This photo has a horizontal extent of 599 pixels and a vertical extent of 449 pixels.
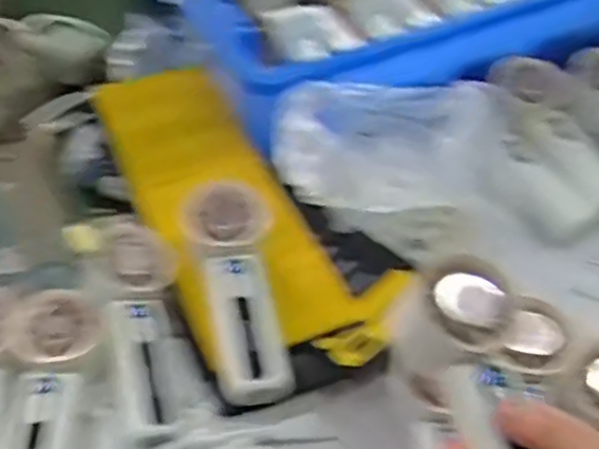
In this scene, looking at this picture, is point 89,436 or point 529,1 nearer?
point 89,436

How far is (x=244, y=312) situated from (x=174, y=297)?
7.6 cm

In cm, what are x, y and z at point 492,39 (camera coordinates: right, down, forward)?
(18.0, -17.2, 73.0)

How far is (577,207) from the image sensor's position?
0.623 metres

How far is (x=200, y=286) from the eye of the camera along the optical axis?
1.640 feet

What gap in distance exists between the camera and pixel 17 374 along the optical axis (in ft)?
1.517

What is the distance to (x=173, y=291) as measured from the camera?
1.746 feet

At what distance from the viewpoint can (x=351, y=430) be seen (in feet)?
1.551

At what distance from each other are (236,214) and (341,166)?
3.33 inches

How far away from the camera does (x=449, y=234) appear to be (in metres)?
0.589

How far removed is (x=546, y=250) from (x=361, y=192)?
0.196m

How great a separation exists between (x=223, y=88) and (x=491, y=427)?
423mm

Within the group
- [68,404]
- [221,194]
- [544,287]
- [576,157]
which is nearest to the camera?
[68,404]

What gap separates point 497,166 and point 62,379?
1.232ft

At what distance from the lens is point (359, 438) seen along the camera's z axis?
0.471 metres

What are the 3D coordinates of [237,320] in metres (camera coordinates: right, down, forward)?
(-0.042, 0.064, 0.475)

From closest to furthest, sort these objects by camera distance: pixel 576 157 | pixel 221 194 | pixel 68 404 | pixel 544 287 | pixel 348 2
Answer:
pixel 68 404, pixel 221 194, pixel 544 287, pixel 576 157, pixel 348 2

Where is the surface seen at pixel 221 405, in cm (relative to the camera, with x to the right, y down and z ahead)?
(-5.3, 12.1, 47.5)

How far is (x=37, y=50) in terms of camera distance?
0.762 m

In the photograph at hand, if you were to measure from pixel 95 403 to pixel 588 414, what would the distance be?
0.319 meters

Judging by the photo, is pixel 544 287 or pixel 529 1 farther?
pixel 529 1

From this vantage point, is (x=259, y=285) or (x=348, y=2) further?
(x=348, y=2)

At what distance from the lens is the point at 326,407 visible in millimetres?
478
